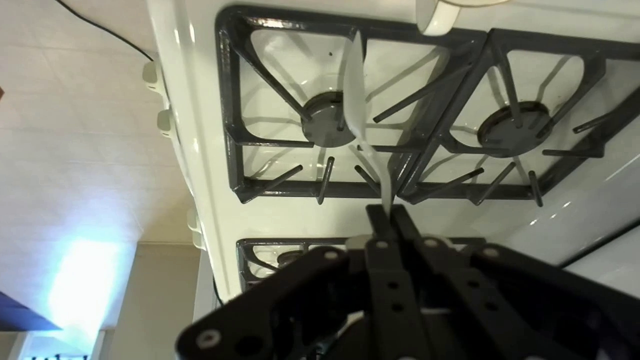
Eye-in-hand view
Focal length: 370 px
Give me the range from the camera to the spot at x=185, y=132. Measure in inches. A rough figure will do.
15 in

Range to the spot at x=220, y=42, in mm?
304 mm

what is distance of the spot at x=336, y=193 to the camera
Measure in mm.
504 mm

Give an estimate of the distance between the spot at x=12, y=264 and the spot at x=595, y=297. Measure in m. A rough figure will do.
3.62 m

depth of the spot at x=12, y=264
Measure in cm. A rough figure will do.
275 cm

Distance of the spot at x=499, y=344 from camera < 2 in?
No

